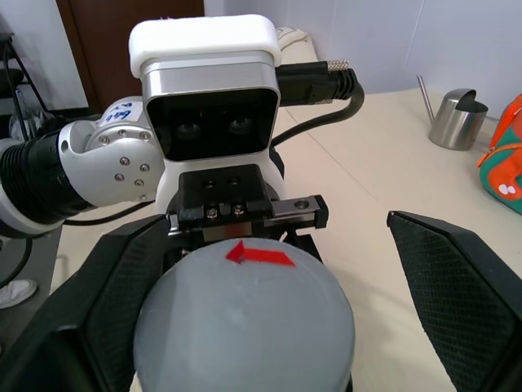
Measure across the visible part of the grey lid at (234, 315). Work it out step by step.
Real size: about 5.0 cm
Opposite edges: (139, 315), (352, 315)
Apparent size = 352 - 139 = 213 px
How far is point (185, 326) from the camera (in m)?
0.071
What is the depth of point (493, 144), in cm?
48.8
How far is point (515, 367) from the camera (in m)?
0.057
